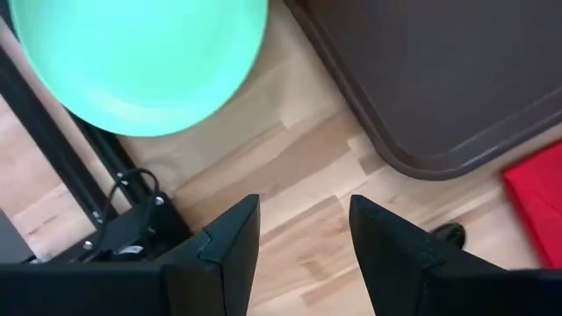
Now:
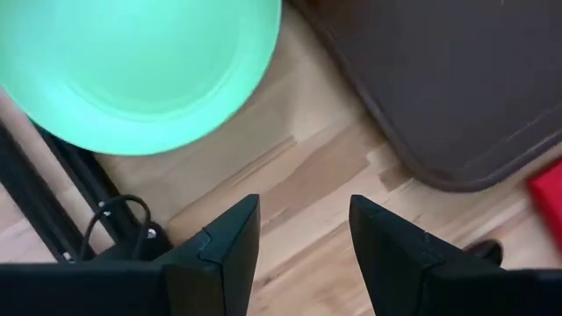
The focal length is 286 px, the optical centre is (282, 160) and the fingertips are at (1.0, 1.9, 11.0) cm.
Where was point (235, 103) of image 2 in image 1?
[230, 91]
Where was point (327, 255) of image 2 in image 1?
[309, 226]
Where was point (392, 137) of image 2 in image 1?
[371, 129]
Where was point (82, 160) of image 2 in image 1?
[103, 138]
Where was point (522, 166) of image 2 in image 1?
[494, 158]
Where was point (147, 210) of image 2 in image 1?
[156, 181]
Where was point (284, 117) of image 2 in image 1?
[273, 103]
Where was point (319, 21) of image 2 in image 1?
[306, 17]
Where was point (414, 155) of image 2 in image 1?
[392, 146]
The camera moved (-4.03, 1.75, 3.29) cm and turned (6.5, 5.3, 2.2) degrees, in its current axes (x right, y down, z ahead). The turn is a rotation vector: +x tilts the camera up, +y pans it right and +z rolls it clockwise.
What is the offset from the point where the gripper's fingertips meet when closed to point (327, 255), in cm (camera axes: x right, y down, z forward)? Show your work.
Same point in image 1: (309, 226)
Lens distortion: small
Corrected for the turn = (309, 226) rotated by (-6.5, -5.3, -2.2) degrees = (286, 260)
Parallax in x = 286 - 327 = -41 px
Pixels from centre = 286 - 282 = 4 px
Depth = (focal length * move right - pixels from centre * move ahead) / parallax = (286 * (-4.03) - 4 * 3.29) / (-41) = (-1152.58 - 13.16) / (-41) = -1165.74 / (-41) = 28.4 cm
Right of the camera = (x - centre x) * depth / focal length = (327 - 282) * 28.4 / 286 = 4.5 cm
Down from the camera = (y - centre y) * depth / focal length = (255 - 160) * 28.4 / 286 = 9.4 cm
From the fingertips = (right, down, depth) - fingertips = (4.5, 9.4, 28.4) - (1.0, 1.9, 11.0) = (3.5, 7.5, 17.4) cm
Between the fingers? no
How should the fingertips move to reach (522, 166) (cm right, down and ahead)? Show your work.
Same point in image 1: (494, 158)
Lens distortion: small
Corrected for the turn = (494, 158) rotated by (-6.5, -5.3, -2.2) degrees = (457, 182)
Parallax in x = 457 - 522 = -65 px
Pixels from centre = 457 - 282 = 175 px
Depth = (focal length * move right - pixels from centre * move ahead) / parallax = (286 * (-4.03) - 175 * 3.29) / (-65) = (-1152.58 - 575.75) / (-65) = -1728.33 / (-65) = 26.6 cm
Right of the camera ~ 22.6 cm
Down from the camera ~ 0.5 cm
From the fingertips = (right, down, depth) - fingertips = (22.6, 0.5, 26.6) - (1.0, 1.9, 11.0) = (21.6, -1.4, 15.6) cm
Between the fingers? no
